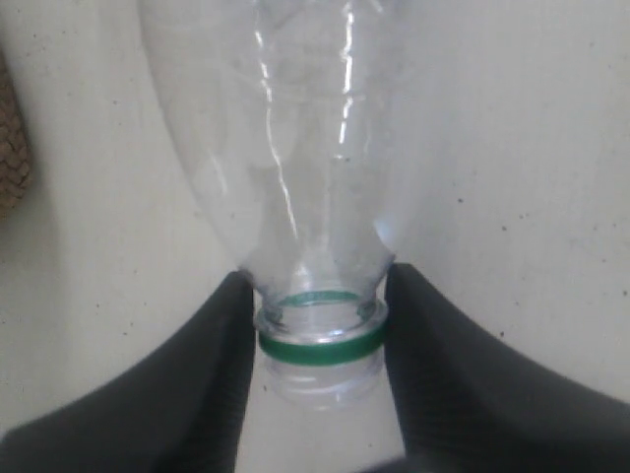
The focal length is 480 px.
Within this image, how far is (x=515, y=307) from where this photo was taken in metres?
0.124

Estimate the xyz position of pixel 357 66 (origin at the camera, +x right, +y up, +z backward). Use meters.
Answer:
(0.012, 0.040, -0.130)

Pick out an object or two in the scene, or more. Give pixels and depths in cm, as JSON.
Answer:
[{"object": "bottle", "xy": [294, 148], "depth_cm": 14.2}]

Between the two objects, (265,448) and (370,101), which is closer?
(370,101)

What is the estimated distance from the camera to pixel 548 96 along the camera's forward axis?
11.1cm

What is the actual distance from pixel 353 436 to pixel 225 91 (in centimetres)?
11.5

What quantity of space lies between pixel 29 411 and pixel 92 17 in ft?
0.624

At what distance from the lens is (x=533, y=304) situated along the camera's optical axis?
12.2 centimetres

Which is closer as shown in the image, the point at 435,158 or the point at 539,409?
the point at 539,409

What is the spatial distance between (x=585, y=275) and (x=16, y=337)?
23.8 centimetres

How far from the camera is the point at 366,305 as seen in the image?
11.7 cm

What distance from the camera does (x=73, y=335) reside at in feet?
0.690

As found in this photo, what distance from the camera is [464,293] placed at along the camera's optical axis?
12.9cm

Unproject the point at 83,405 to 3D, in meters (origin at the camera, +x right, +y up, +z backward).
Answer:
(-0.033, -0.027, -0.070)

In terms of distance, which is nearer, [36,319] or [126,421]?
[126,421]

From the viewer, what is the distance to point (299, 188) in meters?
0.144

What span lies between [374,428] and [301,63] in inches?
4.39

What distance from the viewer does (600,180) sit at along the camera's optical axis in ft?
0.361
